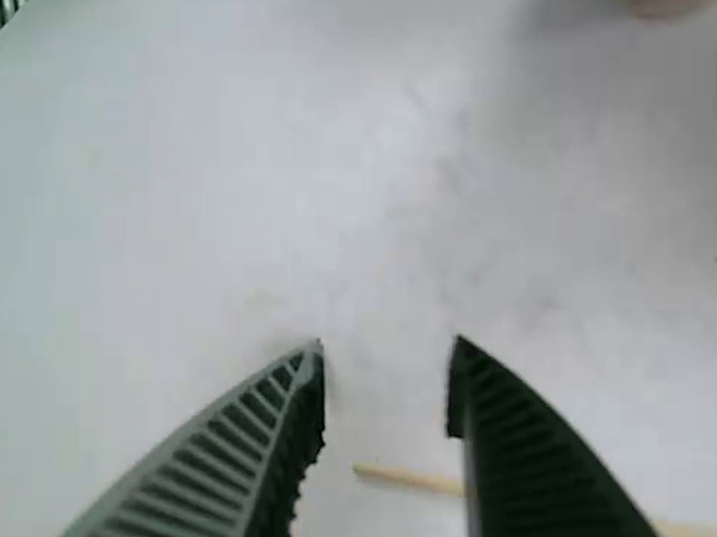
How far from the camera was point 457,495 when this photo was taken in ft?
0.767

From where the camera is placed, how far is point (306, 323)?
281 mm

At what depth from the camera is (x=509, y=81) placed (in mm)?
247

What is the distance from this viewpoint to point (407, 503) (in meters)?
0.244

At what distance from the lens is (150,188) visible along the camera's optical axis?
1.154 feet

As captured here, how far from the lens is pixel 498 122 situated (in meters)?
0.247

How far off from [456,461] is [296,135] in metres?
0.157

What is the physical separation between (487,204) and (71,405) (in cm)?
25.1

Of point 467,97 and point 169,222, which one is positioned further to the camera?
point 169,222

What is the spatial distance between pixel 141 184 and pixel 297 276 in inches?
4.85

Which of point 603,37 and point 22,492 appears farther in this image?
point 22,492

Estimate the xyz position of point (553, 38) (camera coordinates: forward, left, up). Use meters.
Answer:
(0.240, -0.071, 0.084)

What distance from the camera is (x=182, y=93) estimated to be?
351 millimetres

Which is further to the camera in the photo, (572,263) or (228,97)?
(228,97)

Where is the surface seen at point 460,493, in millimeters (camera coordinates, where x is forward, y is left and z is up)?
(233, -35, -78)

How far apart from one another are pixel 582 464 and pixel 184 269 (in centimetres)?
26.2

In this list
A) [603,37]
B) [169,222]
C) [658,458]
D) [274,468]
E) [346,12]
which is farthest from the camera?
[169,222]

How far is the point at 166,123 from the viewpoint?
354 millimetres

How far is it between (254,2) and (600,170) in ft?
0.661

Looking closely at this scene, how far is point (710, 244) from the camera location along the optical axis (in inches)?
7.91

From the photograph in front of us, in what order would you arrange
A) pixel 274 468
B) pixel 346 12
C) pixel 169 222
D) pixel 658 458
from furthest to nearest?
pixel 169 222, pixel 346 12, pixel 658 458, pixel 274 468

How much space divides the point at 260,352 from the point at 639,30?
19.5 centimetres

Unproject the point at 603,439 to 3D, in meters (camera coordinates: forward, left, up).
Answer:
(0.210, -0.077, -0.053)
